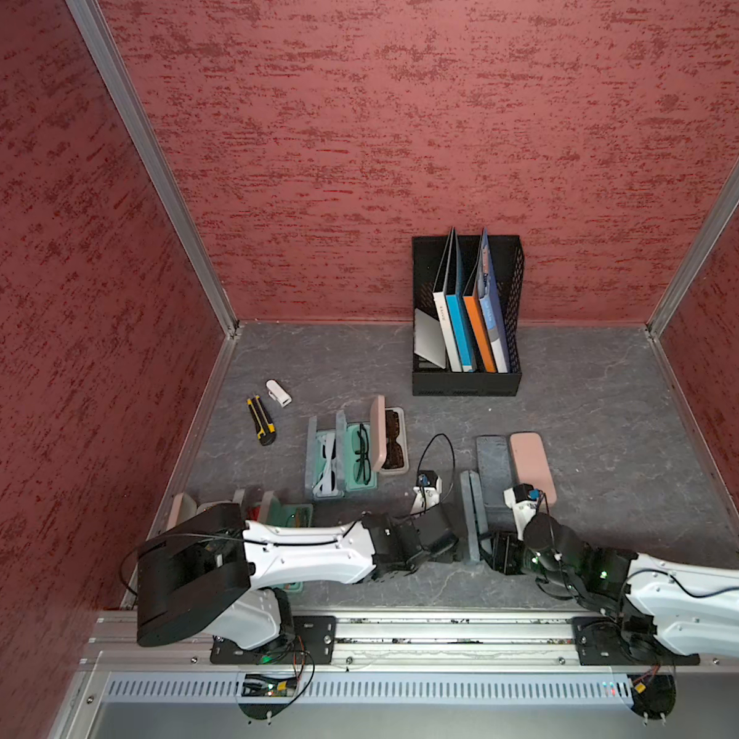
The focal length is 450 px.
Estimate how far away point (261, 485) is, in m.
0.937
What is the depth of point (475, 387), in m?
1.063
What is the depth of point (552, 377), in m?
1.123
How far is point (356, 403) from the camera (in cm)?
106.8
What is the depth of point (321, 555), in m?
0.515
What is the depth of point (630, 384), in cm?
111.0
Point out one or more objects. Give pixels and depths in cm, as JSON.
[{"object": "pink case dark sunglasses", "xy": [388, 430], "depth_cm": 100.8}, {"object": "black mesh file holder", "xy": [426, 381], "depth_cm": 104.1}, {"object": "small white cylinder", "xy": [275, 391], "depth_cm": 105.2}, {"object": "teal book", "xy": [467, 346], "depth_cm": 97.1}, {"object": "blue folder", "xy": [498, 339], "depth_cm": 94.5}, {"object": "white grey book", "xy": [454, 358], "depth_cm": 100.0}]
